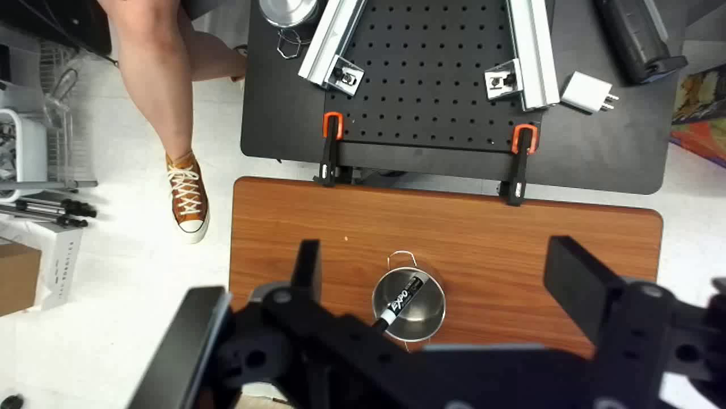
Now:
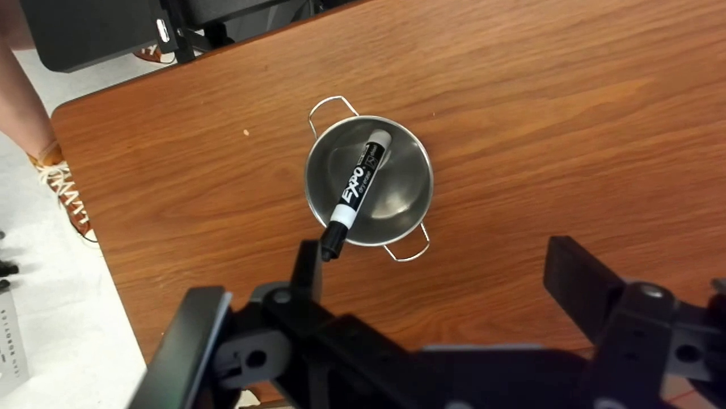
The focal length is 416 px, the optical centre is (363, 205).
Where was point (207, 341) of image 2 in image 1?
on the gripper
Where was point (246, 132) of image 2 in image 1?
[346, 238]
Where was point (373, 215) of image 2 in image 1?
[405, 317]
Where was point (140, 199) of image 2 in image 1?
[267, 250]
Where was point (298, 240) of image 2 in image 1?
[351, 311]
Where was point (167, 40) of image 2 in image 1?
[324, 175]
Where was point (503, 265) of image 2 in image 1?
hidden
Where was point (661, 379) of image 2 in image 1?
on the gripper
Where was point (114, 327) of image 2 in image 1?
[150, 289]
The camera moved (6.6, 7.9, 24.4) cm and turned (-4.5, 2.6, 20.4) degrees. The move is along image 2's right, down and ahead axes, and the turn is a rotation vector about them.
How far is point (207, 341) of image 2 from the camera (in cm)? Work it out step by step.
Same point in image 1: it moves with the camera, so can't triangulate
Estimated depth ~ 9.4 cm
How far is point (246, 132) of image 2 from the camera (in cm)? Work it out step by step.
Same point in image 1: (346, 238)
Lens distortion: small
Without the rotation = (346, 238) rotated by (4.5, -2.6, -20.4) degrees = (334, 213)
Disparity in x = 334 - 246 = 88 px
Pixels from centre = 334 - 363 = -29 px
Depth = (focal length * move right - pixels from centre * move ahead) / disparity = (416 * 6.6 - (-29) * 24.4) / 88 = (2745.6 - (-707.6)) / 88 = 3453.2 / 88 = 39.2 cm
